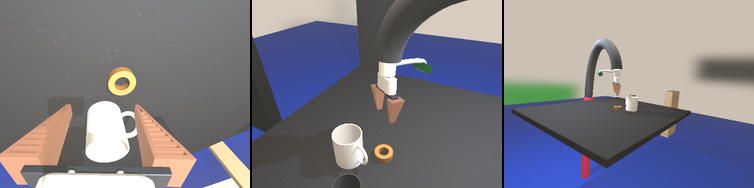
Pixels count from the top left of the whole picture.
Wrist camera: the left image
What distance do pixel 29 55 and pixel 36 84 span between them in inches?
2.41

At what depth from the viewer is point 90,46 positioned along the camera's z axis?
0.765ft

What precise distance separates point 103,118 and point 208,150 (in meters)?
2.75

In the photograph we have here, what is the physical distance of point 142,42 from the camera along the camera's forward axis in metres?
0.25

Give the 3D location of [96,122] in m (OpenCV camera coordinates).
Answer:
(-0.059, 0.058, 0.262)

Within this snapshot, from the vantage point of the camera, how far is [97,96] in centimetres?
30.1

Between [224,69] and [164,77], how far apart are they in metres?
0.14

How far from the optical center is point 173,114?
390 mm

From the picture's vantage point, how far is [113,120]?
270 millimetres

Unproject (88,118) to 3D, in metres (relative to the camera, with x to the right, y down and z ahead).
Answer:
(-0.083, 0.057, 0.289)

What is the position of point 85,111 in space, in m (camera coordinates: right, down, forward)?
(-0.100, 0.043, 0.319)

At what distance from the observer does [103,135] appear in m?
0.23

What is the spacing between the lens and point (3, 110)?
0.27 m

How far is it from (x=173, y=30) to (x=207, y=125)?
1.116 ft

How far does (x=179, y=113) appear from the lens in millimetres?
394

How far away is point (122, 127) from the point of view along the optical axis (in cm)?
27.4

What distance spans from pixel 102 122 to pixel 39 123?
183 millimetres
